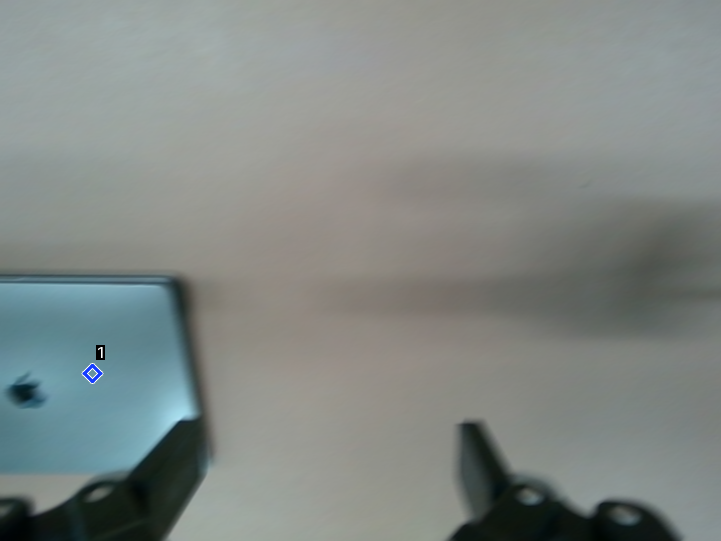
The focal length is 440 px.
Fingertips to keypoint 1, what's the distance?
The gap is 32.4cm.
